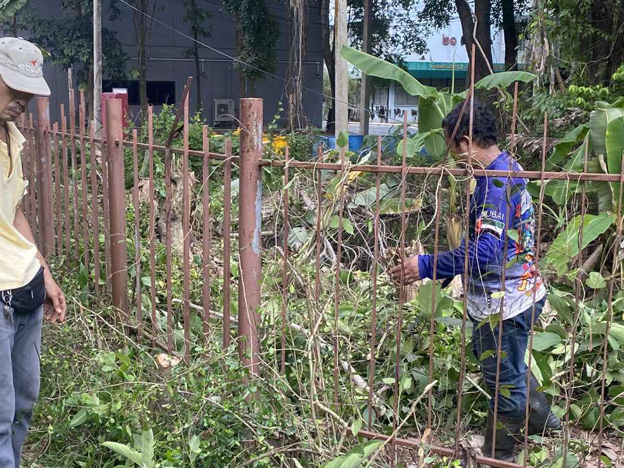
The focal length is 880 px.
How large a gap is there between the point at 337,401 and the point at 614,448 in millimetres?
1241

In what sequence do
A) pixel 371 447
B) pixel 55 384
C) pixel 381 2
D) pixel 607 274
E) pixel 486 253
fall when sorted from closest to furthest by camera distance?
pixel 371 447 → pixel 486 253 → pixel 55 384 → pixel 607 274 → pixel 381 2

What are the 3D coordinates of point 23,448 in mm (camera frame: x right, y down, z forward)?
(-1354, 1002, 3974)

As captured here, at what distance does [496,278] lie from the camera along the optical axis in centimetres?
382

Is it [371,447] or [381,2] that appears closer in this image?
[371,447]

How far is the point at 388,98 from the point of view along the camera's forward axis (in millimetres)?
35570

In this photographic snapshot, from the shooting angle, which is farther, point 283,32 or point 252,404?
point 283,32

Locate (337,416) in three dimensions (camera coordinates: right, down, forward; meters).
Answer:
(0.09, 0.68, 3.25)

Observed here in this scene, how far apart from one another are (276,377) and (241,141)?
105 cm

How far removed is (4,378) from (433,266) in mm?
1704

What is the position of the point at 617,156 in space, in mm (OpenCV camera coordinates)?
(1820, -454, 5401)

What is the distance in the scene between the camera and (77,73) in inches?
1135

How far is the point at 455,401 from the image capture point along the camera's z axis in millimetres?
4343

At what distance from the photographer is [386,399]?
14.1ft

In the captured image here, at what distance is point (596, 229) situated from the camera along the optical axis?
494 centimetres

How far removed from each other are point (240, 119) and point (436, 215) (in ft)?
4.00

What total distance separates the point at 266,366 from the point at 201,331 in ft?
3.46

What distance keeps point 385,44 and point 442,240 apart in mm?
24165

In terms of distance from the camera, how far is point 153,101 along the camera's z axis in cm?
3161

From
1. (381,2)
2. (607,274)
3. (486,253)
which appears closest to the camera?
(486,253)

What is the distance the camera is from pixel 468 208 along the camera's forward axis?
3144 mm

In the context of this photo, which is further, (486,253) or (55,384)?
(55,384)

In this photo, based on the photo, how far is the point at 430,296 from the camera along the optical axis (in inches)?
143
